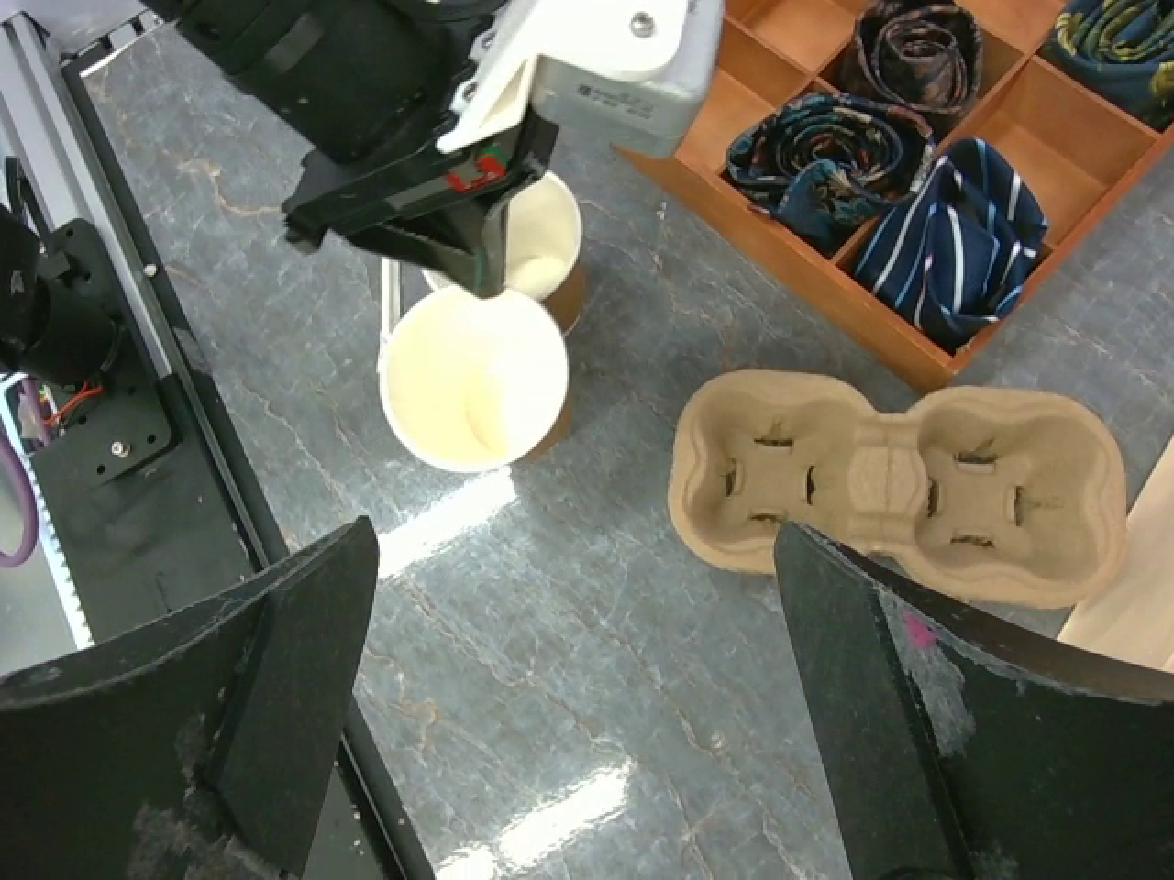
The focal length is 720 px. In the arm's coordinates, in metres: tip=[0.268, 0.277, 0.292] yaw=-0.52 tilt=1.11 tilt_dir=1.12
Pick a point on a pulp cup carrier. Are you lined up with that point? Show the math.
Pulp cup carrier: at (899, 481)
Spot straight below the gripper: (642, 591)
Gap right in the picture ≈ 0.132 m
Gap up in the picture ≈ 0.050 m
Picture right, in the arm's axes = (cos(yaw), sin(yaw)) = (cos(-0.52), sin(-0.52)) = (0.868, -0.497)
Picture up, in the arm's axes = (-sin(yaw), cos(yaw)) = (0.497, 0.868)
Move = gap right × picture right + gap up × picture up = 0.132 × (0.868, -0.497) + 0.050 × (0.497, 0.868) = (0.139, -0.022) m
New position = tip + move = (0.268, 0.277) + (0.139, -0.022) = (0.407, 0.255) m
Distance to move = √(0.139² + (-0.022)²) = 0.141 m
Lined up (within 0.02 m)? 0.141 ≥ 0.02, so no
